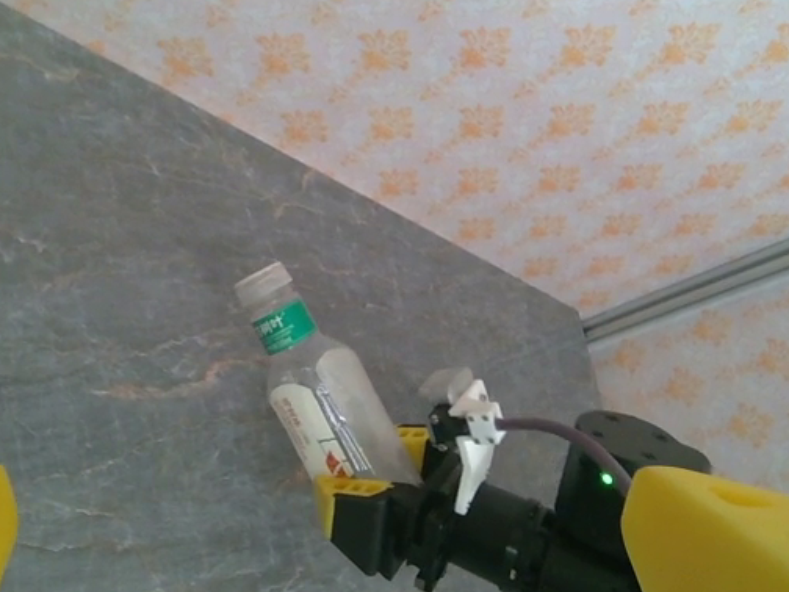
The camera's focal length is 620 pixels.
I'd like to know the width of the green label @ (281, 331). (Unit: inches)

1.1 inches

Depth reading at the green label @ (281, 331), in inches?

16.8 inches

The green label @ (281, 331) length, in inches?

1.6 inches

